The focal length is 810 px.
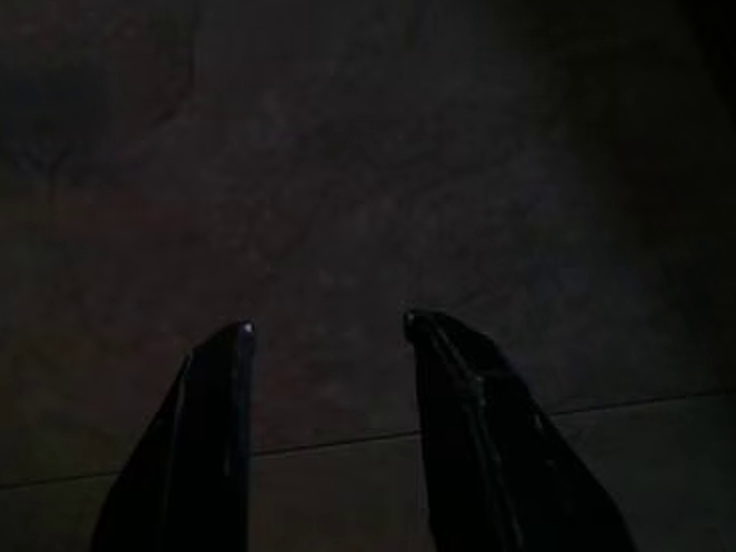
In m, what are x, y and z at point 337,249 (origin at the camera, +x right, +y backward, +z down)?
(-0.010, -0.245, -0.008)

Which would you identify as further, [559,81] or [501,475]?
[559,81]

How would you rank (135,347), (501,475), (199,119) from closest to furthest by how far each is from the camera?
(501,475), (199,119), (135,347)

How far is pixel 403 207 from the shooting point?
0.765 feet

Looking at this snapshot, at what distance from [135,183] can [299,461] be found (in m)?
0.11

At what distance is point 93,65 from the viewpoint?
0.787 ft

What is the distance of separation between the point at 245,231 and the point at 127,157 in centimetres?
4.6

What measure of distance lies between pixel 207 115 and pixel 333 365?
0.292ft

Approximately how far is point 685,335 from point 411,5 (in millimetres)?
114

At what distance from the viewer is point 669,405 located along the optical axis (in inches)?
9.40

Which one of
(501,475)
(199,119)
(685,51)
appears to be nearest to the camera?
(501,475)

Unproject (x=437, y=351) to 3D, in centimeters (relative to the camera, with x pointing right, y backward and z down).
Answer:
(0.8, -9.9, 0.9)

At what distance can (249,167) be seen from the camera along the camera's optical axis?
0.24 meters

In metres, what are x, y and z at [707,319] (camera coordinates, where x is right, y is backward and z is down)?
(0.088, -0.225, 0.011)

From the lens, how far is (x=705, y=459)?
243 mm

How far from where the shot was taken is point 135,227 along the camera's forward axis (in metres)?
0.26

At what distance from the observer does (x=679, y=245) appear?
218mm

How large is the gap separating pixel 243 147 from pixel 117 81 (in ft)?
0.15

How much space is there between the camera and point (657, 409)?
0.788 feet

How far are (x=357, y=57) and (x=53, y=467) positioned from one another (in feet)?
0.71

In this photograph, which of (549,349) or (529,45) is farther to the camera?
(549,349)

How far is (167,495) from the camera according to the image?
0.07m

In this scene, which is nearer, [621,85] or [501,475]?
[501,475]
